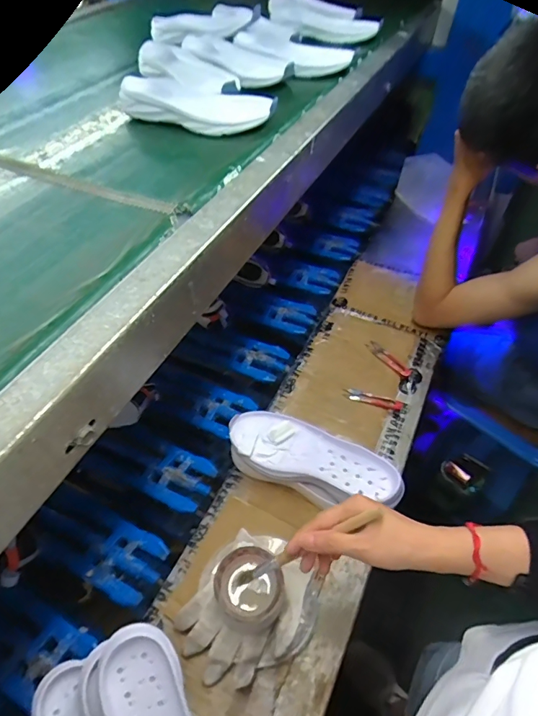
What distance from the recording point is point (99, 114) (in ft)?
2.031

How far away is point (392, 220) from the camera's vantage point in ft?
3.842

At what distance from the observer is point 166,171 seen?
1.692 ft

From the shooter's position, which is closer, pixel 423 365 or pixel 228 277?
pixel 228 277

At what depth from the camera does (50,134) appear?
0.579 meters

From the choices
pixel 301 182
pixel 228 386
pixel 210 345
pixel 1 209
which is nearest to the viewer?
pixel 1 209

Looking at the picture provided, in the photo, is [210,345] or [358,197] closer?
[210,345]

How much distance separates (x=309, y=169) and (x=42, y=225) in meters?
0.362

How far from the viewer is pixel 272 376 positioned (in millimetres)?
834

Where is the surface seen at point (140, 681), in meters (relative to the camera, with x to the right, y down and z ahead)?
(-0.125, 0.314, 0.419)

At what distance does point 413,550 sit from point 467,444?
76.2cm

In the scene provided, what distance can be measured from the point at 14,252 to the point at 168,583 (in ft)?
1.441

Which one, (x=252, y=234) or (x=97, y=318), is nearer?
(x=97, y=318)

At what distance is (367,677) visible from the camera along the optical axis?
3.283 ft

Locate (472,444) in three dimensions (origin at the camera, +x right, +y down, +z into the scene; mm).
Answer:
(493, 211, 1049)

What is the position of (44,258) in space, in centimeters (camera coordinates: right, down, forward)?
(-20.7, -9.2, 39.9)

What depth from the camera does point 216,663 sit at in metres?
0.497

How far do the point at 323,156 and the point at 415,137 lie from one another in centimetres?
84.4

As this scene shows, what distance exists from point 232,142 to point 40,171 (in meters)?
0.236

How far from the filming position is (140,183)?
0.496m

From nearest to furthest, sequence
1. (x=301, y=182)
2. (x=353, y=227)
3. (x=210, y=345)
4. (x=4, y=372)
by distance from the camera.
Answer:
(x=4, y=372) < (x=301, y=182) < (x=210, y=345) < (x=353, y=227)

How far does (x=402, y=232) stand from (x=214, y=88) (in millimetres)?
642

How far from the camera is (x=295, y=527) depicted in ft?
2.008
